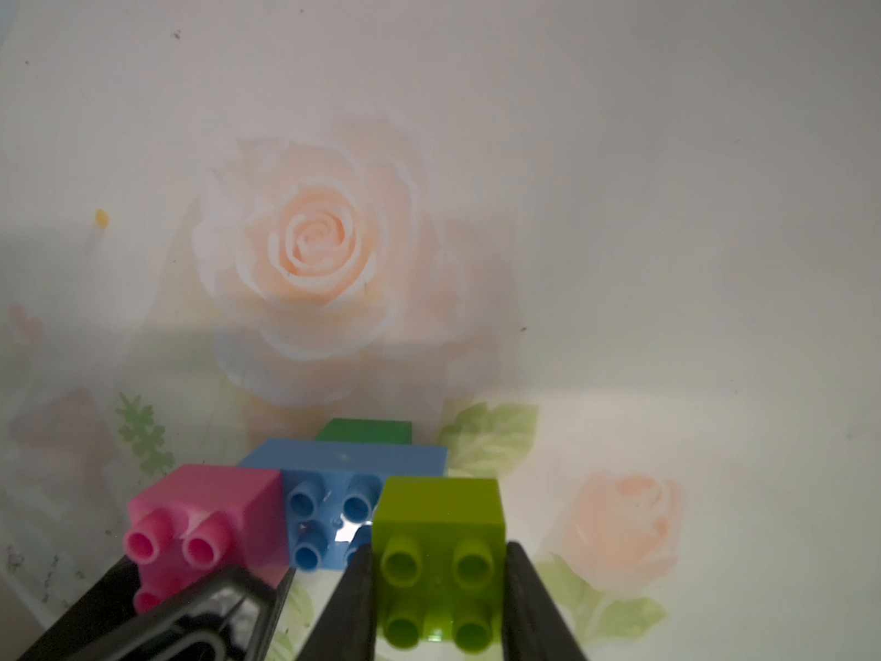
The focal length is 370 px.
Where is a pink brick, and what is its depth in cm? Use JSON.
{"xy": [206, 516], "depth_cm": 9.9}
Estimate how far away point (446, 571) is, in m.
0.08
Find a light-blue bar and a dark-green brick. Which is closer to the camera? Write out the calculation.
Light-blue bar: at (341, 475), depth ≈ 11.3 cm
Dark-green brick: at (366, 431), depth ≈ 14.1 cm
Comparison: 11.3 < 14.1
Closer to the camera: light-blue bar
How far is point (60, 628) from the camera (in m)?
0.12
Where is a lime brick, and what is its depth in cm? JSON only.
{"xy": [440, 549], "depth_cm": 8.2}
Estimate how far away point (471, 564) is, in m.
0.08
